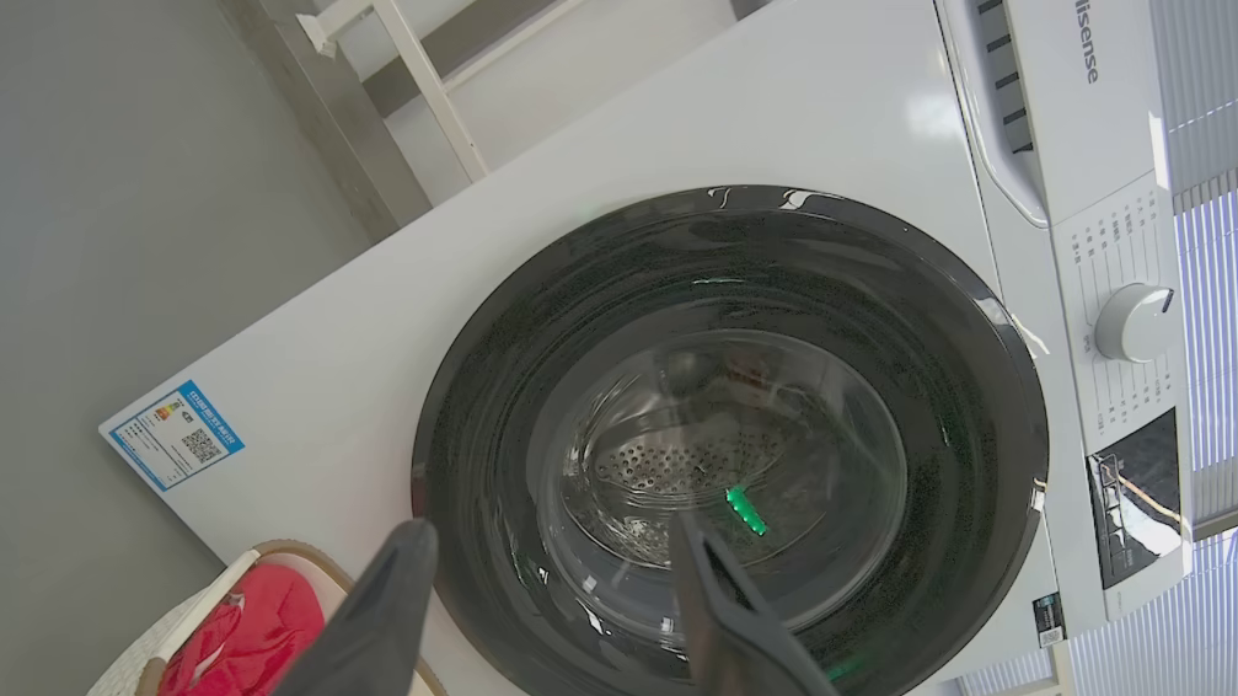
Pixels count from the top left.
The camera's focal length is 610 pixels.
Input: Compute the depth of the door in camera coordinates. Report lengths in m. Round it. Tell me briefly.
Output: About 0.42 metres.
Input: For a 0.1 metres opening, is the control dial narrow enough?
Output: yes
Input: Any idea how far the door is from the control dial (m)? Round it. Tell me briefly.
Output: That's roughly 0.40 metres.
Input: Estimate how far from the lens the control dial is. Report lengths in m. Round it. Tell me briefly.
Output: Approximately 0.38 metres.
